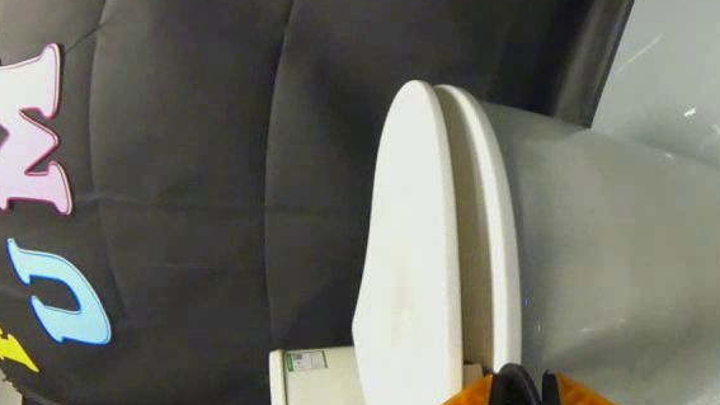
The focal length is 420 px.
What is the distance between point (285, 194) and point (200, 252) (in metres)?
0.228

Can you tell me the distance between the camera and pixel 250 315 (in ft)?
2.794

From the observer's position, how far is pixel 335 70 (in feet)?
2.108

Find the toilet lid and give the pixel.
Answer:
(405,248)

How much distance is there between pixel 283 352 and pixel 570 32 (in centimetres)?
75.7

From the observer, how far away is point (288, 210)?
0.751 meters

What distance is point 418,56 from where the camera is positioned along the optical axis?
2.083ft

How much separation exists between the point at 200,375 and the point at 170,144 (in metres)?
0.645

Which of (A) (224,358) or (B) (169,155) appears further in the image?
(A) (224,358)

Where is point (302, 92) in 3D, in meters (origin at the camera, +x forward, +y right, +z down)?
(0.656, -0.103, -0.199)

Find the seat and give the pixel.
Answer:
(490, 234)

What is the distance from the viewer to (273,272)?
2.648 feet

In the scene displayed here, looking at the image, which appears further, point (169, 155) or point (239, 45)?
point (169, 155)

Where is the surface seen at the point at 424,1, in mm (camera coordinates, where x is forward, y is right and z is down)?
(590, 74, -364)

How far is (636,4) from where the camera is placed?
49.9 centimetres

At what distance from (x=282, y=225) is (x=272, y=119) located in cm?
21.7

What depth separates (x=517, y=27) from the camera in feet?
2.007

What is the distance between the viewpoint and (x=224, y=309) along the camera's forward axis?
0.841m

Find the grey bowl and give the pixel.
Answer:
(652,258)

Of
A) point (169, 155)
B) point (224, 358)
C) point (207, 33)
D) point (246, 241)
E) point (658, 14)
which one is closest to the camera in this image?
point (658, 14)
